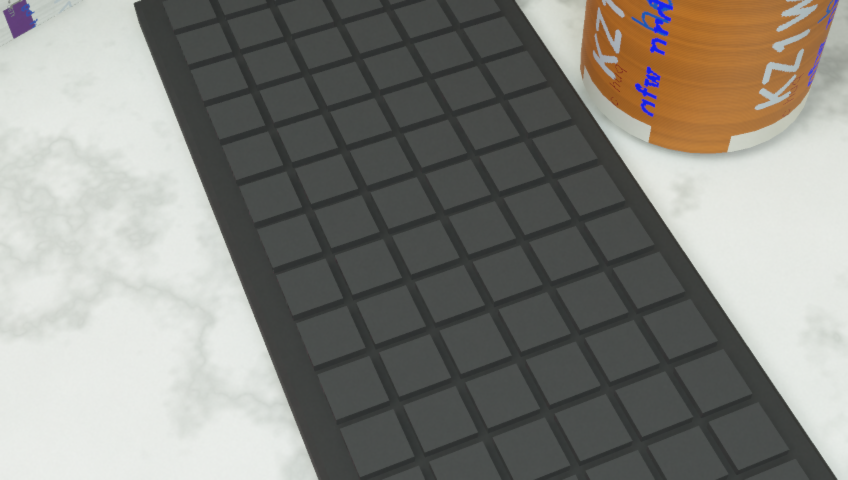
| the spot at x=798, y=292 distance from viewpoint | 15.3 in |
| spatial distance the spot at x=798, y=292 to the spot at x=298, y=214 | 6.3 in |
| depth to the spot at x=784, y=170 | 16.5 in |
